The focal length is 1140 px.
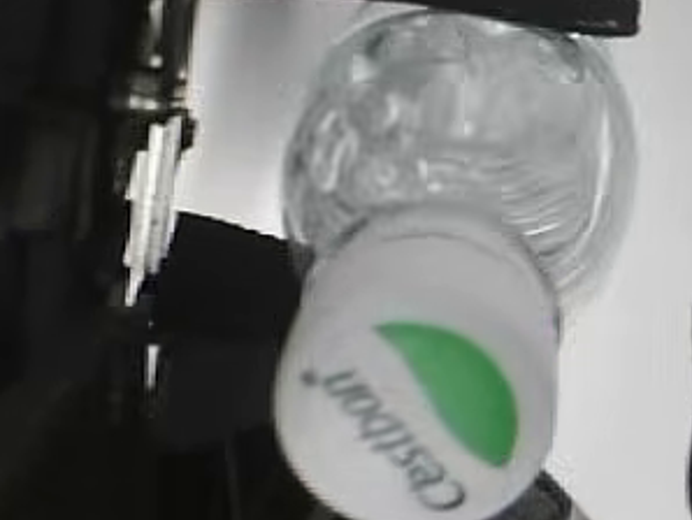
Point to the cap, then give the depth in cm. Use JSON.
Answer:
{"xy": [416, 386], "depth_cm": 12.2}

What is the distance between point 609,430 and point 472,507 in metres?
0.203

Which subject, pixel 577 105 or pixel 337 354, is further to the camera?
pixel 577 105

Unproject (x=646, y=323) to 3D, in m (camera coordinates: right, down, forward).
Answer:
(0.082, 0.017, 0.307)

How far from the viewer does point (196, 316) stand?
0.198 metres

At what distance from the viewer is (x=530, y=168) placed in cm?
17.8

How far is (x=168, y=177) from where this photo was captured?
19.7 cm

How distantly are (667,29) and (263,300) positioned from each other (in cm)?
13.4

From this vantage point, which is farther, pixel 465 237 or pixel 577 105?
pixel 577 105

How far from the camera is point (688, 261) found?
298 mm

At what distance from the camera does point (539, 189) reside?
0.179 m

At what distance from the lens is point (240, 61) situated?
292 mm

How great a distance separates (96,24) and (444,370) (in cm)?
7.5

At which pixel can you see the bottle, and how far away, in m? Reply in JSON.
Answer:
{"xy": [465, 138], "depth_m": 0.177}

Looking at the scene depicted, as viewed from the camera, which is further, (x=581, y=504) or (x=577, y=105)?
(x=581, y=504)

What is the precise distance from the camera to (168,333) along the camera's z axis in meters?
0.194

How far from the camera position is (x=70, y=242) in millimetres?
171

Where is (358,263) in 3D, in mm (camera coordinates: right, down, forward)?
(1, 0, 126)

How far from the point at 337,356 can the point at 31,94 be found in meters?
0.062
